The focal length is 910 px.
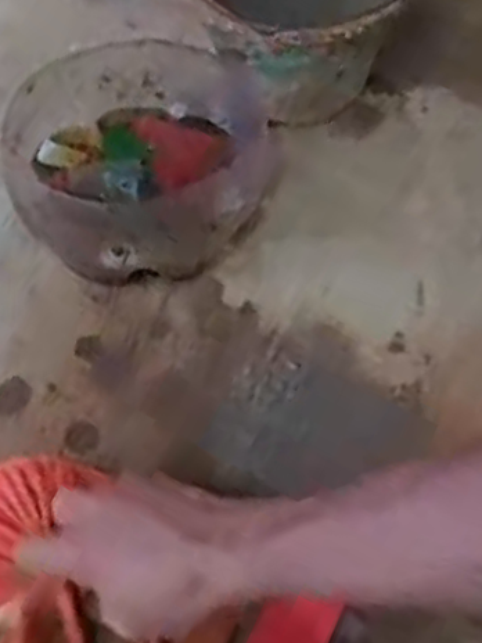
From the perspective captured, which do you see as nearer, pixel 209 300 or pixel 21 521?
pixel 21 521

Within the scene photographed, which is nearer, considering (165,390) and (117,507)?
(117,507)

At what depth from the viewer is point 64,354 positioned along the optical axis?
80.7 centimetres

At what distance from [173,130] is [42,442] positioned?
360mm

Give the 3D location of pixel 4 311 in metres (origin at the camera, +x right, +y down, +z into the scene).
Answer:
(-0.213, -0.008, 0.815)

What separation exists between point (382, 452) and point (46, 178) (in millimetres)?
410

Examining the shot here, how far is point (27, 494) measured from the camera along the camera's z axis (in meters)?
0.643

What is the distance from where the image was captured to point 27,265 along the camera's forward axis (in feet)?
2.724

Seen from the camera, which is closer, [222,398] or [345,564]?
[345,564]

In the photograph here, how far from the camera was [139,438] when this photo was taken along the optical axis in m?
0.777

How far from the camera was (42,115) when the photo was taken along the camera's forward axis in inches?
34.21

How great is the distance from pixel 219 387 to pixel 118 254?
5.54 inches

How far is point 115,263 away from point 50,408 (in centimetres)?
13.2

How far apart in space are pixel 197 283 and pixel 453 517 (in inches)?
17.05

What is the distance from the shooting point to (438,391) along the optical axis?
0.785m

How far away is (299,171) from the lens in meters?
0.929

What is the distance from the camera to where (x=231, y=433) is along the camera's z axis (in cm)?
78.4

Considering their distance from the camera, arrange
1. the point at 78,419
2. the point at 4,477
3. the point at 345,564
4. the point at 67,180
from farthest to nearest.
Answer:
the point at 67,180
the point at 78,419
the point at 4,477
the point at 345,564

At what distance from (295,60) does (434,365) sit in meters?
0.315

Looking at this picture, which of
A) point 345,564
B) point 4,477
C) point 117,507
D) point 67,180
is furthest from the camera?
point 67,180

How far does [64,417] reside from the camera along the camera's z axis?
766 millimetres

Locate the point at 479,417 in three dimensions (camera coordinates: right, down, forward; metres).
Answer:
(0.186, 0.072, 0.772)

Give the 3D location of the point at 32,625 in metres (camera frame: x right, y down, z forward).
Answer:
(-0.127, 0.181, 0.578)
